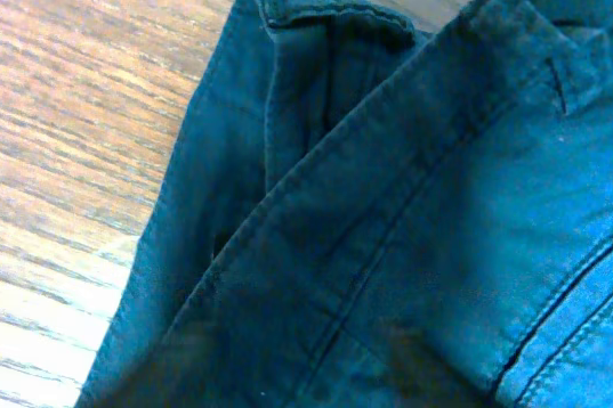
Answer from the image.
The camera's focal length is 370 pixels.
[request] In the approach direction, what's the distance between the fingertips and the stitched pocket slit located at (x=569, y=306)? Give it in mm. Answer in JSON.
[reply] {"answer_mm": 39}
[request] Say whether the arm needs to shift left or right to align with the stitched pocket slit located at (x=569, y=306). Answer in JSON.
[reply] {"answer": "right"}
